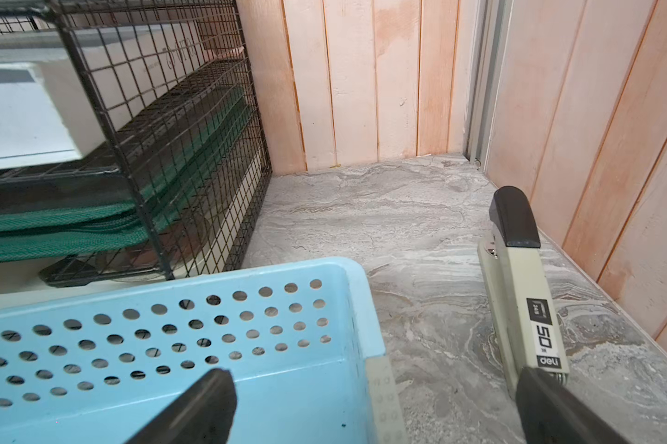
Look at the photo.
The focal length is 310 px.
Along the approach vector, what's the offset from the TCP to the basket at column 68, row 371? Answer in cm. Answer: 6.4 centimetres
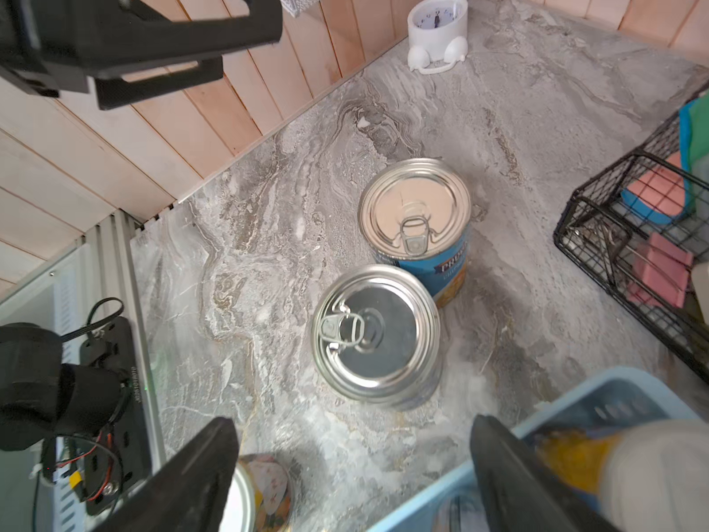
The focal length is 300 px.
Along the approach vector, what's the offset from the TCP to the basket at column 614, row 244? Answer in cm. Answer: 19.2 centimetres
